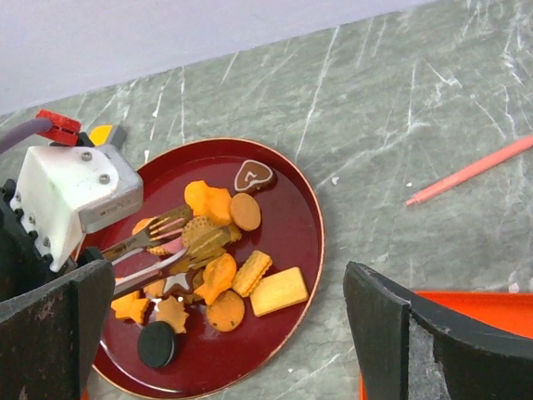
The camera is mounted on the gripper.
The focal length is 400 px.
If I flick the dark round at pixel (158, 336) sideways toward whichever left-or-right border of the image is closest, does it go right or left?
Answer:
left
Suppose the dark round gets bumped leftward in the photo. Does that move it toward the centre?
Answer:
no
